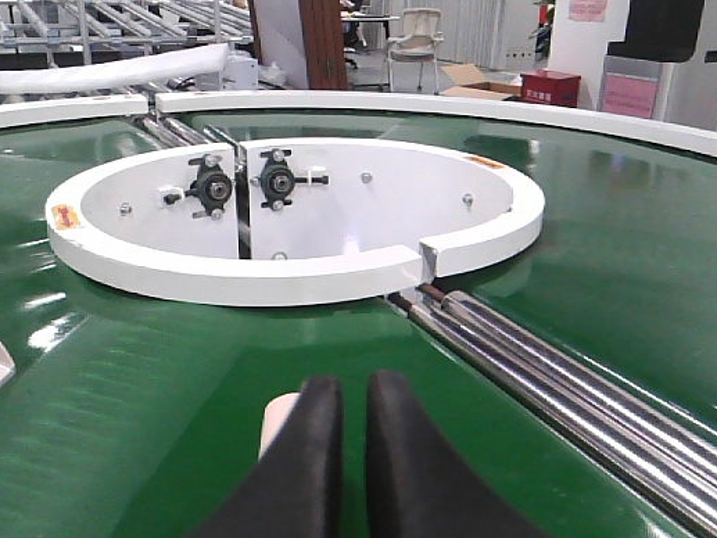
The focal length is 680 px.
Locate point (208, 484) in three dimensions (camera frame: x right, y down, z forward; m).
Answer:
(-0.096, 0.138, 0.441)

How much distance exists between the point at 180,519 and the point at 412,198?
0.82 meters

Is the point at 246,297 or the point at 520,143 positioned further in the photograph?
the point at 520,143

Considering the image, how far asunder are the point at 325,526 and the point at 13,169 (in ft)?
3.92

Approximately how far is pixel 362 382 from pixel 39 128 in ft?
3.76

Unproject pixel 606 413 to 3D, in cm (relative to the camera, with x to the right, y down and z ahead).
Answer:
(18.7, 10.9, 52.5)

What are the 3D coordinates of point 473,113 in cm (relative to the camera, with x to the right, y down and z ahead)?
(28.4, -38.6, 168.7)

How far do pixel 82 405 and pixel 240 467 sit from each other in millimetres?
144

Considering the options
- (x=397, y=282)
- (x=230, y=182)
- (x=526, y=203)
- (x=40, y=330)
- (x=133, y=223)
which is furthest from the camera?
(x=230, y=182)

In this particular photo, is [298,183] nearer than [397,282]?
No

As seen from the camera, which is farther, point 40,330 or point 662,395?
point 40,330

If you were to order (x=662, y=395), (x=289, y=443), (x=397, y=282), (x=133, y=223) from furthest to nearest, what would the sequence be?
(x=133, y=223), (x=397, y=282), (x=662, y=395), (x=289, y=443)

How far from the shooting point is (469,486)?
0.09m

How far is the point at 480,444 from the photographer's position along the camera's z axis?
48.7 centimetres

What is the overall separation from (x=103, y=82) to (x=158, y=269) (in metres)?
1.45

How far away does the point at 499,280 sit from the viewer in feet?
2.48

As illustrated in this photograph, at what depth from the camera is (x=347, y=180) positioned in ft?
3.94

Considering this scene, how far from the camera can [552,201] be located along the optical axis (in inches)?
40.95

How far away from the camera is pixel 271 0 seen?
2.29 m

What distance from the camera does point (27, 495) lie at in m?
0.43

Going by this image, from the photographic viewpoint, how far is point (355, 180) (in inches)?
47.27

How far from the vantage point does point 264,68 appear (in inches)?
91.54

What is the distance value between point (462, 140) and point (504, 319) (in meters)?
0.84
